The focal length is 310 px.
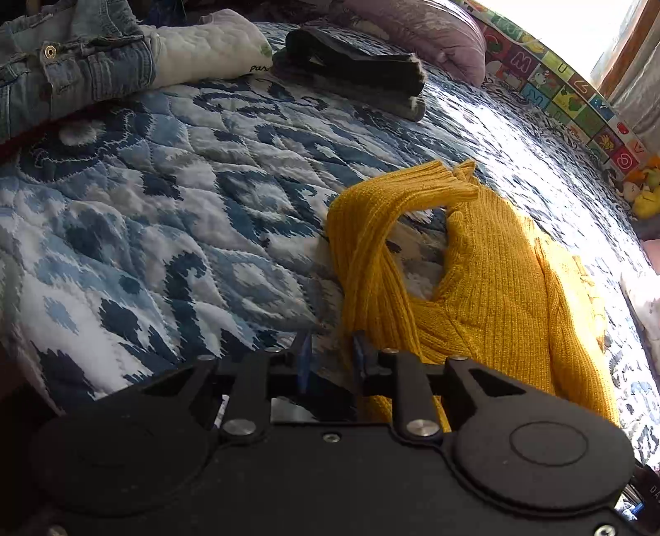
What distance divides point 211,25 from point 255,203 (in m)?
0.31

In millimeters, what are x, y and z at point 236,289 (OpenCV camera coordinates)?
(-55, 12, 174)

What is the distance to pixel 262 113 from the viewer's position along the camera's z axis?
0.964 feet

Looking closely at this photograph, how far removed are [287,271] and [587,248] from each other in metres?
0.58

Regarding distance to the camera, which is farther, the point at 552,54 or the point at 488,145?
the point at 552,54

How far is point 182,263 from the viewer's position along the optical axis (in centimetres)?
17.1

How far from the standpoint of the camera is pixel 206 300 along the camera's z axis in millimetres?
163

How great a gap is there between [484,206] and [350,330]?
252mm

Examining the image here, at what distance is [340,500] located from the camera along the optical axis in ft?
0.14

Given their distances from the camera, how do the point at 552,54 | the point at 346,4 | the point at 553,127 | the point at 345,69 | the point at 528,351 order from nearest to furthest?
1. the point at 528,351
2. the point at 345,69
3. the point at 346,4
4. the point at 552,54
5. the point at 553,127

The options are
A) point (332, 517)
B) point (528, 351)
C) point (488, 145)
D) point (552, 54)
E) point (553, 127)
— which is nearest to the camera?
point (332, 517)

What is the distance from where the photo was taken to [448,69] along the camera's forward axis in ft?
3.06

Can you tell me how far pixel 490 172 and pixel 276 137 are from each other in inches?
13.06

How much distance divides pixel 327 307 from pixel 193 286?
0.08 meters

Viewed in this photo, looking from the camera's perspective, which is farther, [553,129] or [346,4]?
[553,129]

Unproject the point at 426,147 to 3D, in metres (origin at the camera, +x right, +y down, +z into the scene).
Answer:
(0.134, -0.167, 0.389)

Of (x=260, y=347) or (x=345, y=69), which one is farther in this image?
(x=345, y=69)

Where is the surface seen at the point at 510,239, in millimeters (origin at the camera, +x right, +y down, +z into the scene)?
(196, -31, 295)

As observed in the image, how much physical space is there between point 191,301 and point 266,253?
0.196 ft

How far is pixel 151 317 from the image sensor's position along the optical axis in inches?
5.61

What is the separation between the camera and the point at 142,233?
0.17 meters

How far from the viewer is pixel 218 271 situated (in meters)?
0.18

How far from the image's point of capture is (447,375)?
0.09 metres
